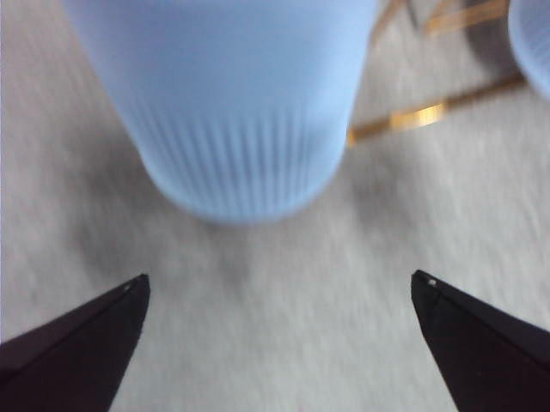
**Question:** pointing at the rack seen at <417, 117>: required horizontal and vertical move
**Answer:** 7.1 cm to the right, then 4.4 cm up.

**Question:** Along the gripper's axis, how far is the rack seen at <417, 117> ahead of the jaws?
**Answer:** 9.4 cm.

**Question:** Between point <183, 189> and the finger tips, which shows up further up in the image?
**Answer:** Point <183, 189>.

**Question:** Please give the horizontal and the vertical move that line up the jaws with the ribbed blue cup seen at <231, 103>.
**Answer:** 1.2 cm to the left, then 6.2 cm up.

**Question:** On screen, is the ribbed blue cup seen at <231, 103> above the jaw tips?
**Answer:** Yes.

